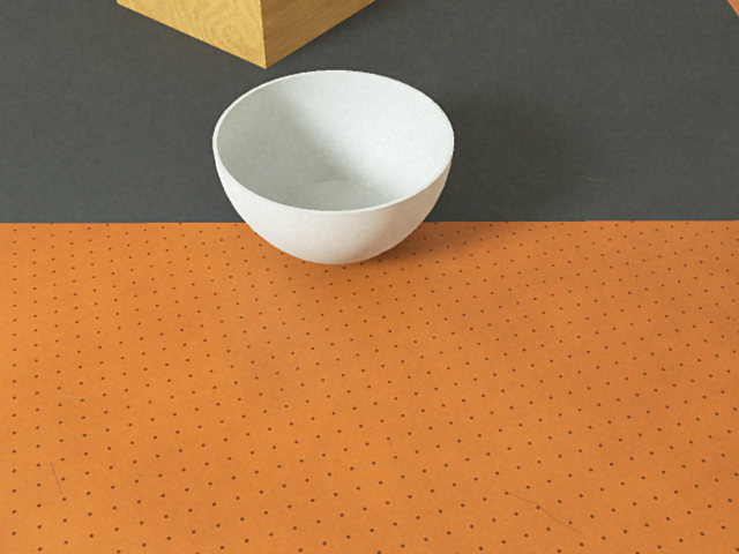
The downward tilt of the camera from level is 46 degrees.
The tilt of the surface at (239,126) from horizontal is 81 degrees.
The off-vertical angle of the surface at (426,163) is 24 degrees.
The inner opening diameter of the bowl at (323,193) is 103 mm.
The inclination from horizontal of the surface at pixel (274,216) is 85 degrees.
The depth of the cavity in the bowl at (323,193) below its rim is 50 mm.
